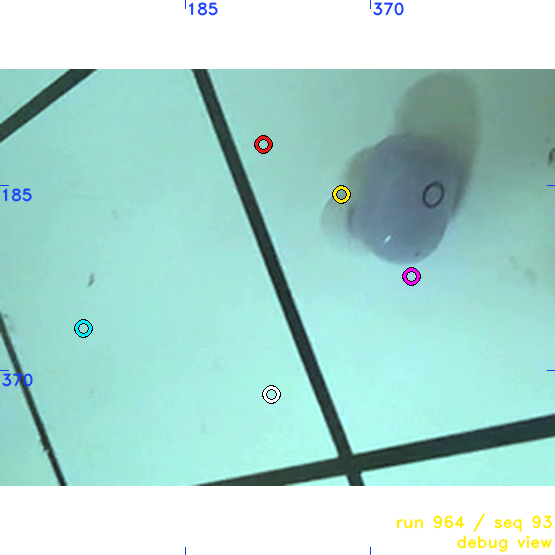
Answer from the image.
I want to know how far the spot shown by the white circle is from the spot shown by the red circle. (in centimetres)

approx. 5.2 cm

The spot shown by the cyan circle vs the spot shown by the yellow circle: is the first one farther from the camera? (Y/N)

Y

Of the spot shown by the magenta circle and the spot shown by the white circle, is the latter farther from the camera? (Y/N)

Y

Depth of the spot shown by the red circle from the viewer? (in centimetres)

approx. 15.5 cm

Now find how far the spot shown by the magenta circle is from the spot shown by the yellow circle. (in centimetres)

approx. 2.0 cm

